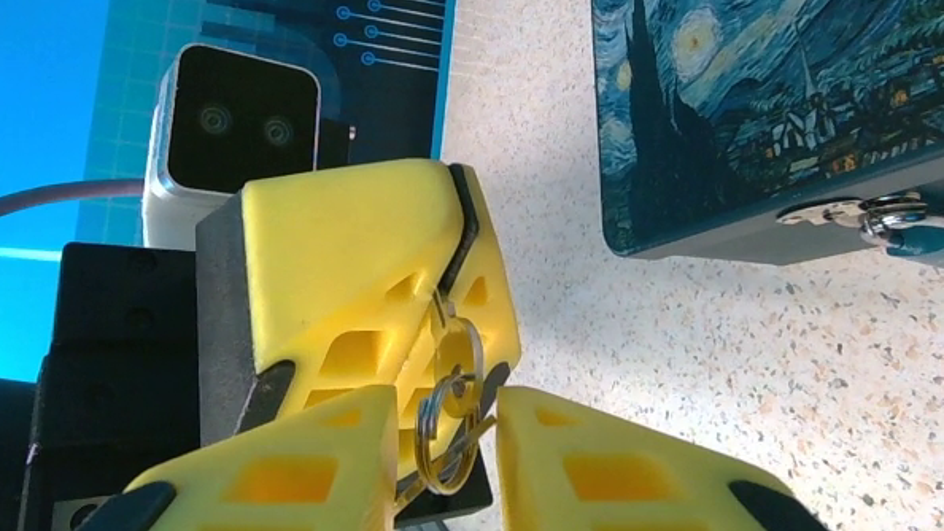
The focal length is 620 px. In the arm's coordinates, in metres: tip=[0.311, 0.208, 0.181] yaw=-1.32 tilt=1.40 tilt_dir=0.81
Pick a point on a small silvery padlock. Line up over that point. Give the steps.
Small silvery padlock: pixel (865, 217)
Spot straight below the gripper: right of the picture
Offset right in the picture ≈ -0.014 m
Offset up in the picture ≈ 0.058 m
Picture right, in the arm's axes = (cos(yaw), sin(yaw)) = (cos(-1.32), sin(-1.32)) = (0.248, -0.969)
Picture up, in the arm's axes = (-sin(yaw), cos(yaw)) = (0.969, 0.248)
Move = offset right × picture right + offset up × picture up = -0.014 × (0.248, -0.969) + 0.058 × (0.969, 0.248) = (0.053, 0.028) m
New position = tip + move = (0.311, 0.208) + (0.053, 0.028) = (0.364, 0.236) m
Length of the move = √(0.053² + 0.028²) = 0.060 m
Lined up already (within 0.02 m)? 0.060 ≥ 0.02, so no
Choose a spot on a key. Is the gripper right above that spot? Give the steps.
Key: pixel (444, 307)
Spot straight below the gripper: right of the picture
Offset right in the picture ≈ 0.002 m
Offset up in the picture ≈ 0.016 m
Picture right, in the arm's axes = (cos(yaw), sin(yaw)) = (cos(-1.32), sin(-1.32)) = (0.248, -0.969)
Picture up, in the arm's axes = (-sin(yaw), cos(yaw)) = (0.969, 0.248)
Move = offset right × picture right + offset up × picture up = 0.002 × (0.248, -0.969) + 0.016 × (0.969, 0.248) = (0.016, 0.002) m
New position = tip + move = (0.311, 0.208) + (0.016, 0.002) = (0.327, 0.210) m
Length of the move = √(0.016² + 0.002²) = 0.016 m
Lined up (within 0.02 m)? 0.016 < 0.02, so yes
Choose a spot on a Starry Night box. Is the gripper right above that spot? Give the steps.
Starry Night box: pixel (769, 35)
Spot straight below the gripper: right of the picture
Offset right in the picture ≈ 0.001 m
Offset up in the picture ≈ 0.103 m
Picture right, in the arm's axes = (cos(yaw), sin(yaw)) = (cos(-1.32), sin(-1.32)) = (0.248, -0.969)
Picture up, in the arm's axes = (-sin(yaw), cos(yaw)) = (0.969, 0.248)
Move = offset right × picture right + offset up × picture up = 0.001 × (0.248, -0.969) + 0.103 × (0.969, 0.248) = (0.100, 0.025) m
New position = tip + move = (0.311, 0.208) + (0.100, 0.025) = (0.411, 0.233) m
Length of the move = √(0.100² + 0.025²) = 0.103 m
Lined up (within 0.02 m)? 0.103 ≥ 0.02, so no
